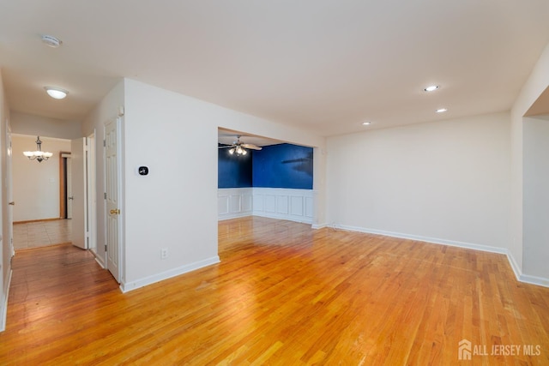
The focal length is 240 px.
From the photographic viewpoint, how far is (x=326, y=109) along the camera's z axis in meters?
4.09

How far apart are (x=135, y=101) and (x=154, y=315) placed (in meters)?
2.45

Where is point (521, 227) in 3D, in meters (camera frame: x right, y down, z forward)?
(3.35, 0.60, 3.24)

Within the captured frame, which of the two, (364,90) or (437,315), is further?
(364,90)

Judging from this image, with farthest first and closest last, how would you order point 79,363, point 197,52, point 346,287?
point 346,287
point 197,52
point 79,363

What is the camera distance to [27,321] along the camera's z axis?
2.28 m

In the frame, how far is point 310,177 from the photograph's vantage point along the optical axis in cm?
744

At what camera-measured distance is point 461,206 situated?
186 inches

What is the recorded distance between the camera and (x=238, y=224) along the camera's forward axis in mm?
7266

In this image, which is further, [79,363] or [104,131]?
[104,131]

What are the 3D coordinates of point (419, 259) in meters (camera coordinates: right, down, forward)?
(2.46, 1.30, 4.07)

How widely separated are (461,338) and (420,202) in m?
3.60

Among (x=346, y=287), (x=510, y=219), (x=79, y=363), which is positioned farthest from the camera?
(x=510, y=219)

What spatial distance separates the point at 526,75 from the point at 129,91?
15.3 feet

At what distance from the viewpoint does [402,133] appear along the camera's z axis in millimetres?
5410

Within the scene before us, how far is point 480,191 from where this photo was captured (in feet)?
14.8

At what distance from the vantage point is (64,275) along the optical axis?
3.34 metres

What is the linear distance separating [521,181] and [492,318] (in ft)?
6.64

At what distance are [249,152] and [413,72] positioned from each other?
6821mm

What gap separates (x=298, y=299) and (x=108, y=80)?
3450 millimetres

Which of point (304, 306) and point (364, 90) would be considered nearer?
point (304, 306)

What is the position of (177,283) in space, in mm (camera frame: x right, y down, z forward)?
(-1261, 1312, 3123)

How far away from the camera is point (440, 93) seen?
334 centimetres
